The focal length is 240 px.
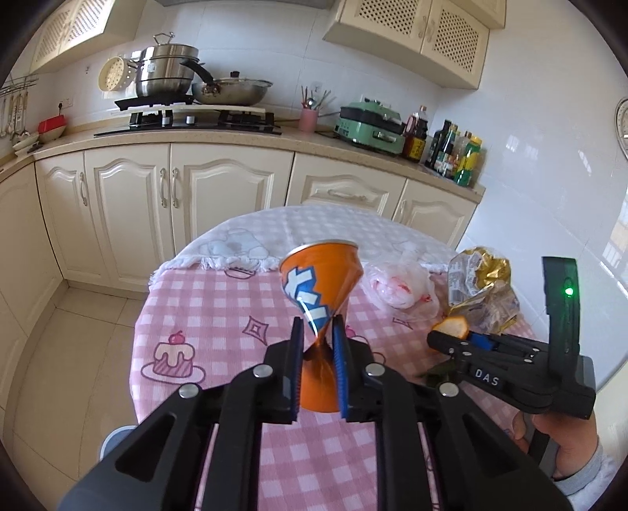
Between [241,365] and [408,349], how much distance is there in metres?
0.16

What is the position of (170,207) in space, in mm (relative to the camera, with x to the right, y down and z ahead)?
(-509, -192, 715)

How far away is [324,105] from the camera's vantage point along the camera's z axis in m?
1.05

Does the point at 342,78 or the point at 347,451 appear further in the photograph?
the point at 342,78

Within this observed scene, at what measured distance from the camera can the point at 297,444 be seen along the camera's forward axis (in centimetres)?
13.0

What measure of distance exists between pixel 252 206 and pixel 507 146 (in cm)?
105.9

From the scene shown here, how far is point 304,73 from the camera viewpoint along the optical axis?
0.94 m

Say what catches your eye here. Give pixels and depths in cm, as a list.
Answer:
- round table (220, 299): 22.3 cm
- crushed orange Fanta soda can (320, 287): 12.7 cm

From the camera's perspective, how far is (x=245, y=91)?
70.1cm

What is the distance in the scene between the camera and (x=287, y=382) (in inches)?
2.97

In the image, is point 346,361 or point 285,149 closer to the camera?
point 346,361

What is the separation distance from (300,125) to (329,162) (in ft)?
1.43

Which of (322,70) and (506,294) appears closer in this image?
(506,294)

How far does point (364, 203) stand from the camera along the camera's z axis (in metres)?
0.83

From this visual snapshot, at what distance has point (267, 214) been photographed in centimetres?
38.7

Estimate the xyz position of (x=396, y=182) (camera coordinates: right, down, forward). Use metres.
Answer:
(0.284, -0.283, 0.793)

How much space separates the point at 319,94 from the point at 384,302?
1171mm

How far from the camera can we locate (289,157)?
0.69 m
